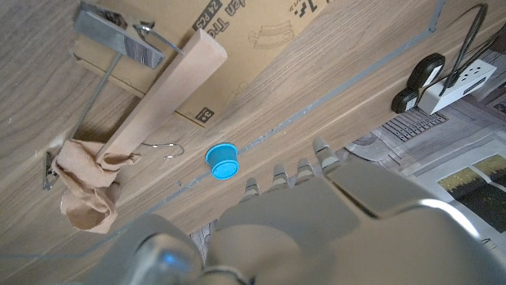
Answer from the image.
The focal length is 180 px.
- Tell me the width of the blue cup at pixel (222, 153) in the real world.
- 0.064 m
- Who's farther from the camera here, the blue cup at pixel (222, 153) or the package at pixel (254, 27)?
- the blue cup
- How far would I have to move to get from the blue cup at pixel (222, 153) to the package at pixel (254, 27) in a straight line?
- 0.241 m
